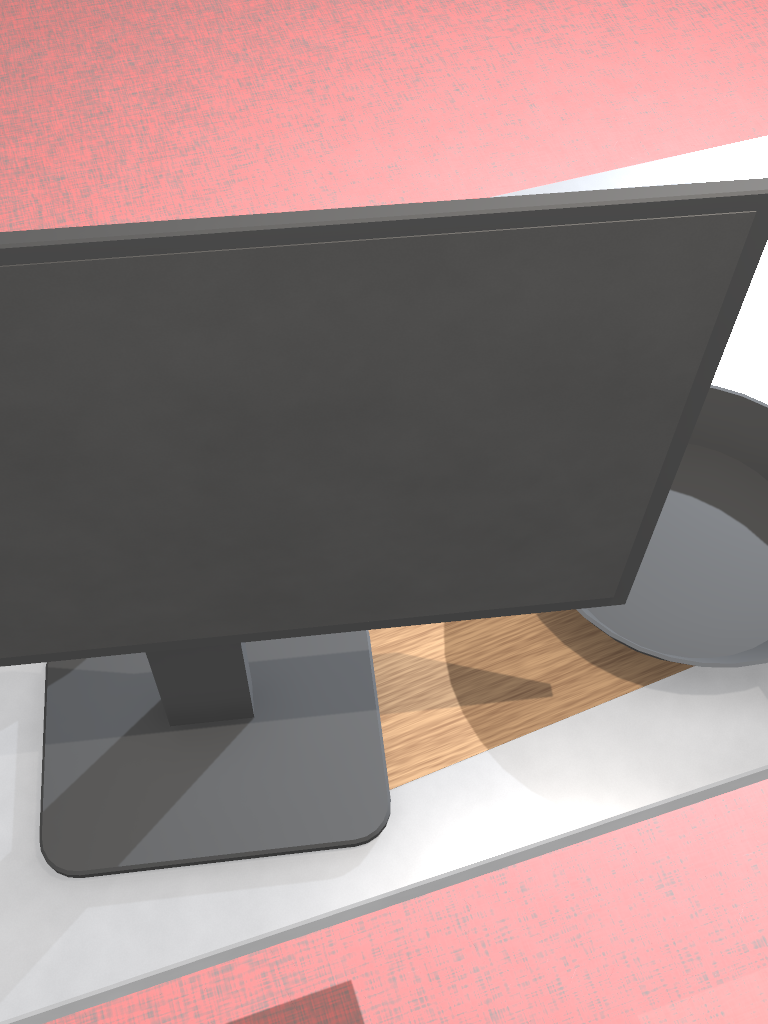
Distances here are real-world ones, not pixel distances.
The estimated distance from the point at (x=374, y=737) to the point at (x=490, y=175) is 1824 mm.
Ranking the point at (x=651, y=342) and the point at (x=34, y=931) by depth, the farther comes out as the point at (x=34, y=931).
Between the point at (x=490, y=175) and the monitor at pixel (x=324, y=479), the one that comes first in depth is the monitor at pixel (x=324, y=479).
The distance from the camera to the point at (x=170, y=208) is 2316 mm.
